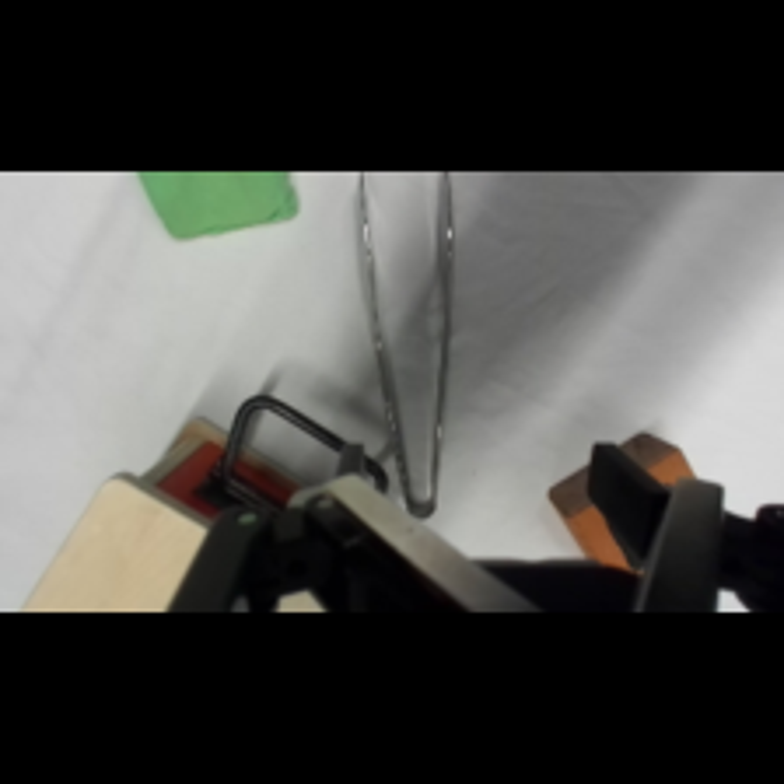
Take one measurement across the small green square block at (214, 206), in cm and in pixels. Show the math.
Actual size ≈ 8.8 cm
Endpoints: (152, 206), (295, 206)
Apparent size = 295 - 152 = 143 px
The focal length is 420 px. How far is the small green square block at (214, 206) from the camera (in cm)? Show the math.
Depth = focal length * actual size / apparent size = 420 * 8.8 / 143 = 25.8 cm
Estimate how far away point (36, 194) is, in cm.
27.2
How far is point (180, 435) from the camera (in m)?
0.30
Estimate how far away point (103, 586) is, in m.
0.21
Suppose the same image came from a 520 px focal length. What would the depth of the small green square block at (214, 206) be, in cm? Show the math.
Depth = focal length * actual size / apparent size = 520 * 8.8 / 143 = 32.0 cm
